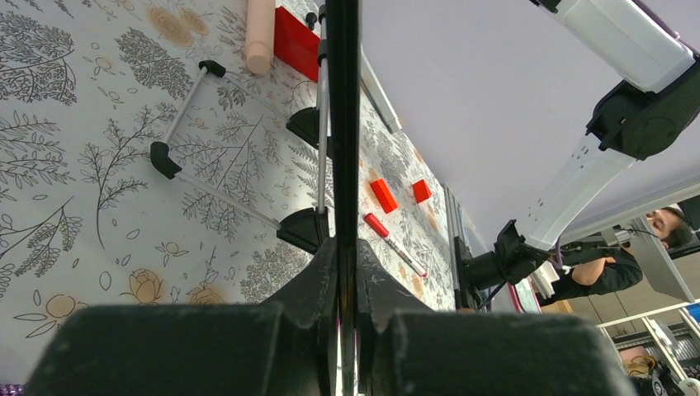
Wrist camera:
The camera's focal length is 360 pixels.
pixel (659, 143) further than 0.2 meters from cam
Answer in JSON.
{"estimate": true}

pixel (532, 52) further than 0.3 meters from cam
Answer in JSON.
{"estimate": true}

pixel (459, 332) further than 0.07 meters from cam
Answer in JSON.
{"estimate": false}

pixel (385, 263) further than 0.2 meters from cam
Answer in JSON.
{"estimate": true}

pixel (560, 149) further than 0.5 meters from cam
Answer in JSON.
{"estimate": true}

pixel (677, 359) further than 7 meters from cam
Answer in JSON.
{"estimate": false}

